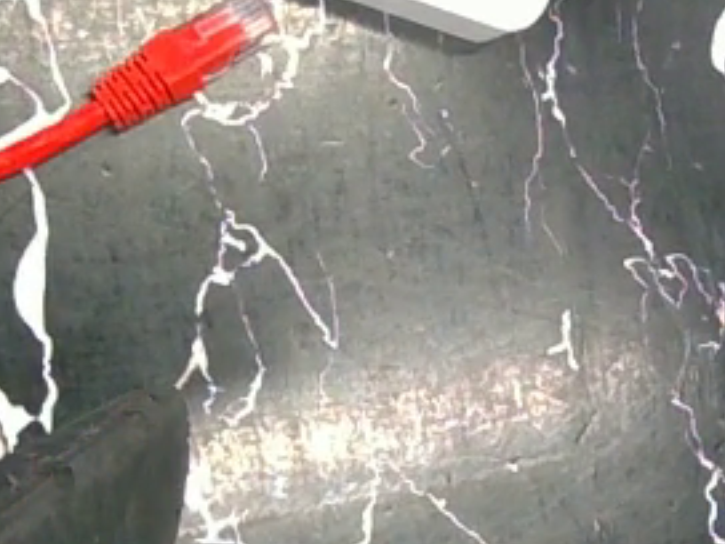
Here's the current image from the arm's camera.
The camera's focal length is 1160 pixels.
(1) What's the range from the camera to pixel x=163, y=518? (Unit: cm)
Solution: 14.8 centimeters or so.
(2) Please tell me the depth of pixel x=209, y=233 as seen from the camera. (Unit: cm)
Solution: The depth is 28.0 centimeters.
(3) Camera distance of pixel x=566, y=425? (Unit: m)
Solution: It's about 0.306 meters away.
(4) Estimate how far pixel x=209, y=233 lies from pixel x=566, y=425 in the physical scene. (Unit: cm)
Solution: Close to 10.6 centimeters.
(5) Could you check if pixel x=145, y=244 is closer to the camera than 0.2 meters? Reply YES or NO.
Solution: NO
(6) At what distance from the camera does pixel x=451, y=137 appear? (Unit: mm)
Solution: Looks like 294 millimeters.
